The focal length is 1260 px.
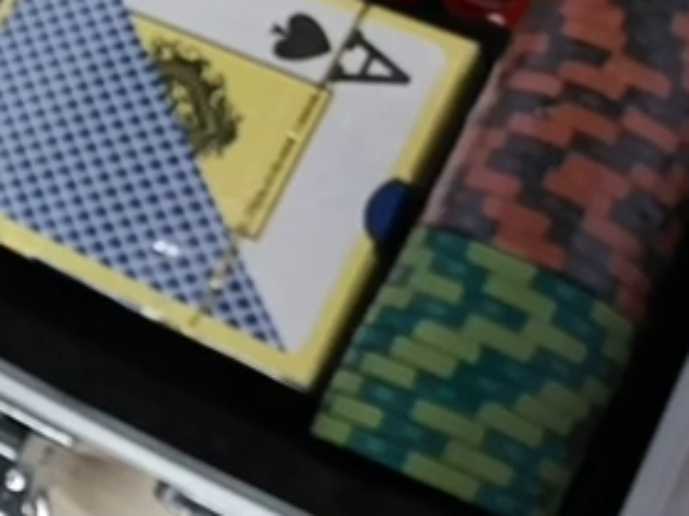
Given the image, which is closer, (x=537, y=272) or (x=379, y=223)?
(x=537, y=272)

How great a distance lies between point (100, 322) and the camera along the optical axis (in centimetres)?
21.2

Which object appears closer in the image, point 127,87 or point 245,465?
point 245,465

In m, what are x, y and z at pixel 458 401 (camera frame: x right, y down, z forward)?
(0.016, 0.020, 0.173)

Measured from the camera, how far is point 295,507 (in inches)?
7.38

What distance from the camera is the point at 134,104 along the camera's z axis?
8.70 inches

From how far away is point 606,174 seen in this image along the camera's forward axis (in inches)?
7.03

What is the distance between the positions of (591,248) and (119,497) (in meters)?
0.102

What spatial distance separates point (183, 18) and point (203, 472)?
8.2 centimetres

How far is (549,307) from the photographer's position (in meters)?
0.175

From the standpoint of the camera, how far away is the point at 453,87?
20.8 centimetres

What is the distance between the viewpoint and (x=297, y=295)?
204 millimetres

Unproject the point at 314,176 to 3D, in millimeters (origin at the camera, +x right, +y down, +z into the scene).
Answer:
(-5, -13, 209)

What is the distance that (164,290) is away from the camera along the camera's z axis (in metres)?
0.210

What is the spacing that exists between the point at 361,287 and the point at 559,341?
0.129 feet

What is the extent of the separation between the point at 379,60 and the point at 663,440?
80 millimetres

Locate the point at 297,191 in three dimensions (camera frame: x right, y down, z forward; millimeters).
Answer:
(-8, -11, 209)

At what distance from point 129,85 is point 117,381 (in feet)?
0.179

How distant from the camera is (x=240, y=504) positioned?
0.624 feet

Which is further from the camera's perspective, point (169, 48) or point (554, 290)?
point (169, 48)

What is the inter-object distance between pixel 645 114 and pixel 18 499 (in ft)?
0.397
